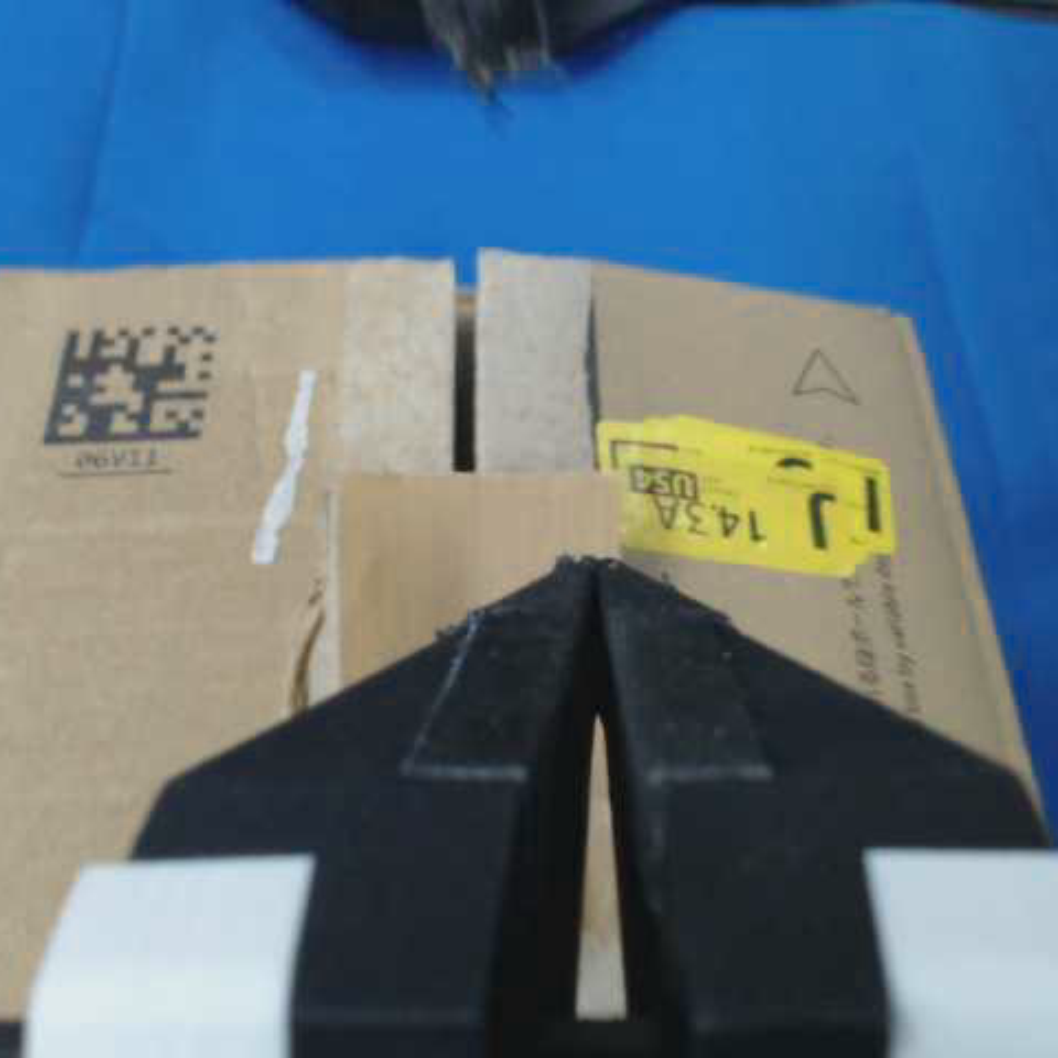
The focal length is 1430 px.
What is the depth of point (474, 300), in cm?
30.3
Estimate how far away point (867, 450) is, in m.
0.304
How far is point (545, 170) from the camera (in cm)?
51.7
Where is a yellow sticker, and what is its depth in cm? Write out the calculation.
Pixel: (748, 503)
Edges: (622, 478), (891, 515)
Apparent size = √((891 − 622)² + (515 − 478)²) = 272 px
Real size ≈ 5.8 cm
Depth = focal length × real size ÷ apparent size = 1430 × 5.8 ÷ 272 = 30.5 cm
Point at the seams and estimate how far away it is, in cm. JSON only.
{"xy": [468, 364], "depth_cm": 29.5}
